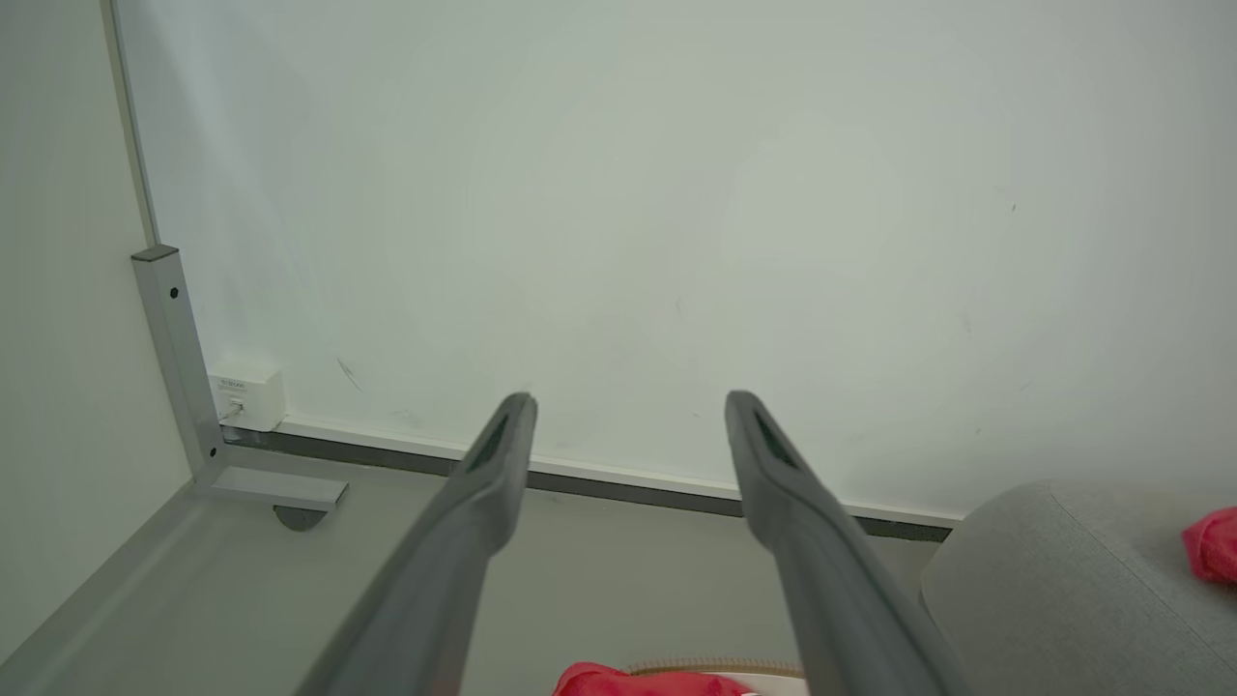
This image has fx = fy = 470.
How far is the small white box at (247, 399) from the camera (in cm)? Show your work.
True size ≈ 10.1 cm
Edge pixels: (247, 362), (247, 428)
Apparent size = 428 - 362 = 66 px
Depth = focal length · true size / apparent size = 470 · 10.1 / 66 = 71.9 cm
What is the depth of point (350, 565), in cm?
63.0
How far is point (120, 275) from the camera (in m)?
0.449
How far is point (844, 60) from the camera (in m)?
0.532
